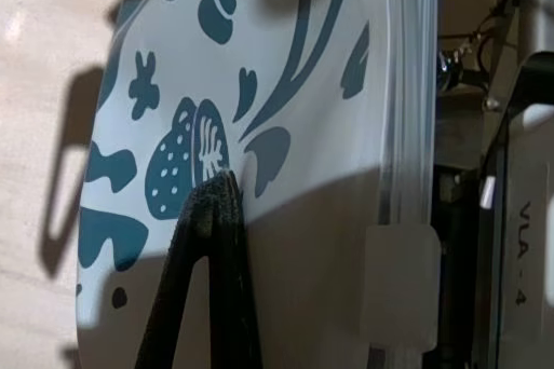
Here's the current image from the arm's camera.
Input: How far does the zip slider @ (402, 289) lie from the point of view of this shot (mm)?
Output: roughly 69mm
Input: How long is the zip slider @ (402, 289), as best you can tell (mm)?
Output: roughly 13mm
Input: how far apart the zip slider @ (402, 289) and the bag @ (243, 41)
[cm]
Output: roughly 6.6cm
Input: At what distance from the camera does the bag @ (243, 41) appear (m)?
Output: roughly 0.121m
